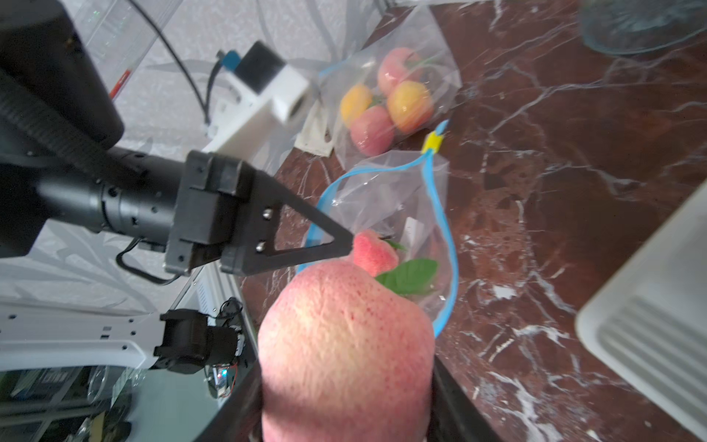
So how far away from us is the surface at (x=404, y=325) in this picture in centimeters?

The surface at (x=404, y=325) is at a depth of 7.8 centimetres.

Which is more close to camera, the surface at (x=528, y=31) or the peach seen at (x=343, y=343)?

Between the surface at (x=528, y=31) and the peach seen at (x=343, y=343), the lens is nearest to the peach seen at (x=343, y=343).

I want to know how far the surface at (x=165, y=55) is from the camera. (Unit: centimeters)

Relative to the camera, the surface at (x=165, y=55) sits at a depth of 47.7 centimetres.

